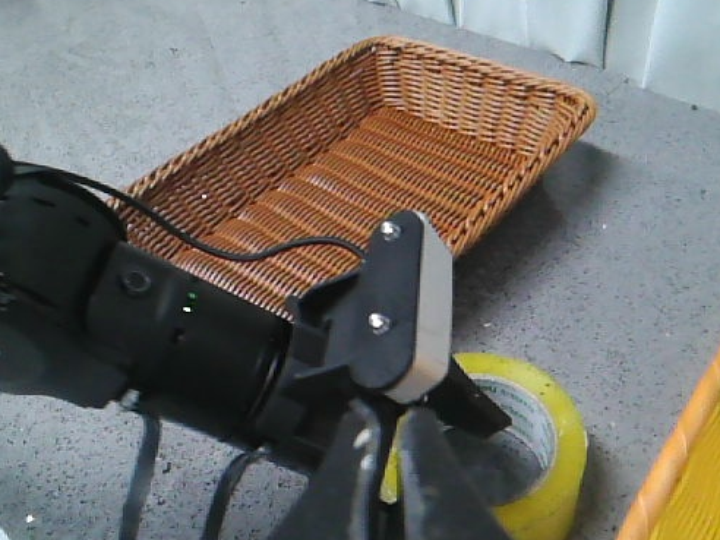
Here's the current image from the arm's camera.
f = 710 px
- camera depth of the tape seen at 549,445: 0.374 metres
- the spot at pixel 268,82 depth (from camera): 0.759 metres
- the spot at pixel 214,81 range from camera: 0.774 metres
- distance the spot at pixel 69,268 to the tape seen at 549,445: 0.253 metres
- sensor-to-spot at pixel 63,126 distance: 0.747 metres
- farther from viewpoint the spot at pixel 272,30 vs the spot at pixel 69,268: the spot at pixel 272,30
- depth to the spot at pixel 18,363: 0.244 metres
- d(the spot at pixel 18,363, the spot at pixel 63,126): 0.566 metres
